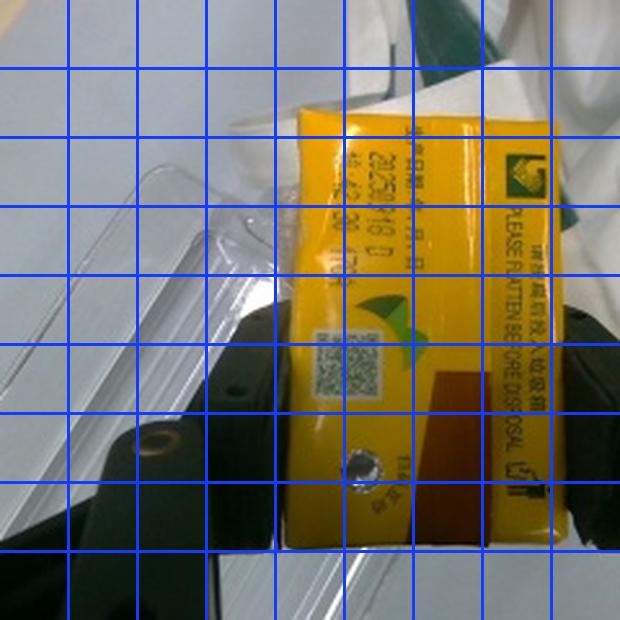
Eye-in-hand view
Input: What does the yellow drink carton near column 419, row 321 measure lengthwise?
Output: Approximately 2.5 in
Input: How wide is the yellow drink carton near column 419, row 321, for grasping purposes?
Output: Approximately 1.6 in
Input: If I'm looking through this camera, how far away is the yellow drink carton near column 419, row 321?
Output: Approximately 3.3 in
